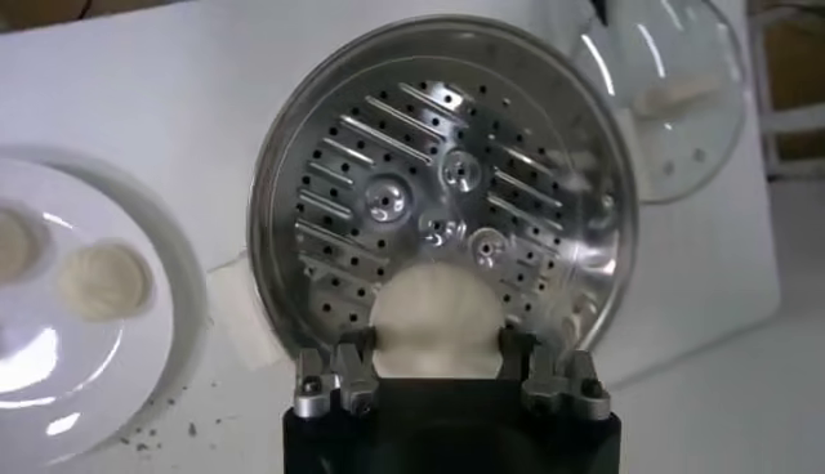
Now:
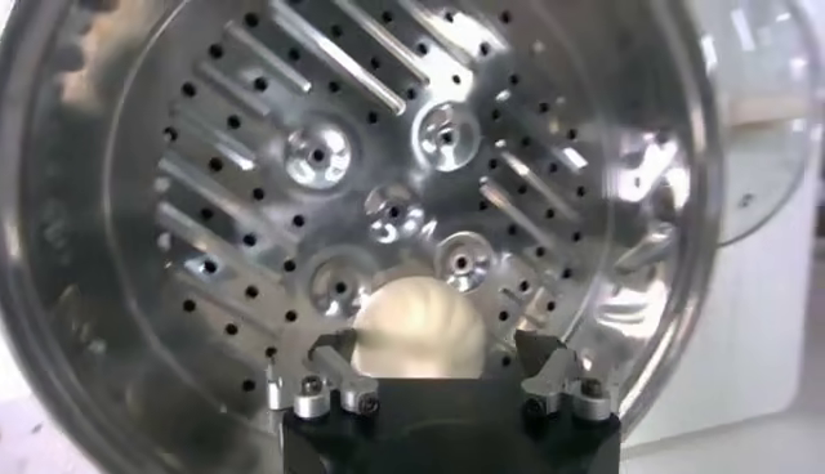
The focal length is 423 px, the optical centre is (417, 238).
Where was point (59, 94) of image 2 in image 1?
[256, 202]
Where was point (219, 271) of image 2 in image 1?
[341, 283]
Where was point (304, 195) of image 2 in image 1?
[382, 226]
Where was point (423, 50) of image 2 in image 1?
[436, 122]
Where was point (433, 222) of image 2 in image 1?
[463, 226]
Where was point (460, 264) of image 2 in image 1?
[485, 249]
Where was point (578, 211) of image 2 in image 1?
[556, 199]
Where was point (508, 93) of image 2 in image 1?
[493, 135]
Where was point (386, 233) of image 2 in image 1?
[436, 240]
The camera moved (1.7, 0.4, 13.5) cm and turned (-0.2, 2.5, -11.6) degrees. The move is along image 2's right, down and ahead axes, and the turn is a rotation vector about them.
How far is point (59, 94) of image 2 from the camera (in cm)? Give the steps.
Same point in image 1: (256, 202)
Lens distortion: small
Without the rotation = (256, 202) rotated by (0.2, -2.5, 11.6) degrees = (246, 166)
Parallax in x = 246 − 59 = 187 px
Pixels from centre = 246 − 417 = -171 px
Depth = (focal length × move right − pixels from centre × move ahead) / parallax = (423 × 1.7 − (-171) × 13.5) / 187 = (719.1 − (-2308.5)) / 187 = 3027.6 / 187 = 16.2 cm
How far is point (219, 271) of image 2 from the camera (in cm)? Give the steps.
Same point in image 1: (341, 283)
Lens distortion: small
Without the rotation = (341, 283) rotated by (0.2, -2.5, 11.6) degrees = (314, 264)
Parallax in x = 314 − 219 = 95 px
Pixels from centre = 314 − 417 = -103 px
Depth = (focal length × move right − pixels from centre × move ahead) / parallax = (423 × 1.7 − (-103) × 13.5) / 95 = (719.1 − (-1390.5)) / 95 = 2109.6 / 95 = 22.2 cm
